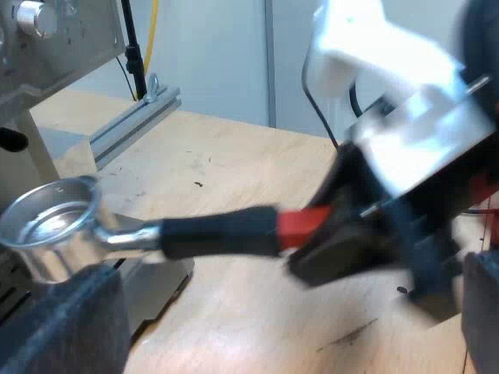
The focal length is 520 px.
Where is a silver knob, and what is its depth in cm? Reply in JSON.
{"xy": [36, 16], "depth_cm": 27.8}
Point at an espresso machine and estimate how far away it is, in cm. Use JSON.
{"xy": [60, 31], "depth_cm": 31.0}
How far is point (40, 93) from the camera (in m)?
0.305
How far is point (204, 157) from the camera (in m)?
0.681
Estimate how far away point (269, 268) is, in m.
0.511
